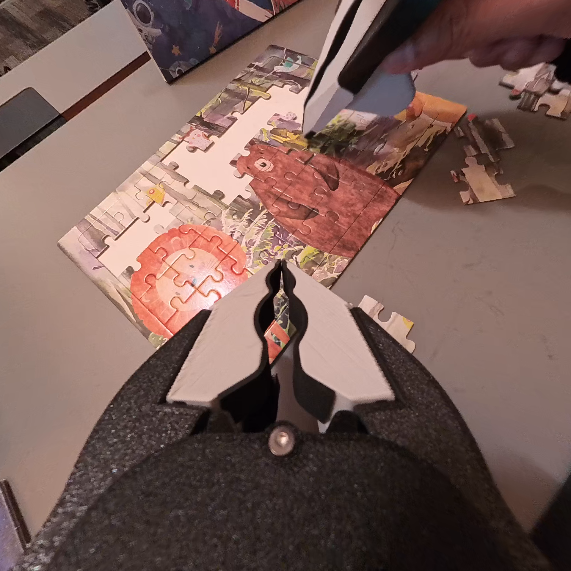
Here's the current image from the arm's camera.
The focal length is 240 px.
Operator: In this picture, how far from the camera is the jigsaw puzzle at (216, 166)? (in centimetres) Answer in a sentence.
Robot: The estimated depth of the jigsaw puzzle at (216, 166) from the camera is 21.8cm.
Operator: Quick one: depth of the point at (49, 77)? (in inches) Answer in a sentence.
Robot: From the viewpoint of this photo, the point at (49, 77) is 12.1in away.
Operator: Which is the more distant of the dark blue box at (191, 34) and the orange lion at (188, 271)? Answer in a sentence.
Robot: Checking the dark blue box at (191, 34) against the orange lion at (188, 271), the farther from the camera turns out to be the dark blue box.
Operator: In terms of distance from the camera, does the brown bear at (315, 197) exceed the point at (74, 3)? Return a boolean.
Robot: false
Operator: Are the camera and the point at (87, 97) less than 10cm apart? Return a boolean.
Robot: false
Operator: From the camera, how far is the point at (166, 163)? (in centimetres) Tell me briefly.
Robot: The point at (166, 163) appears at a camera distance of 22.8cm.
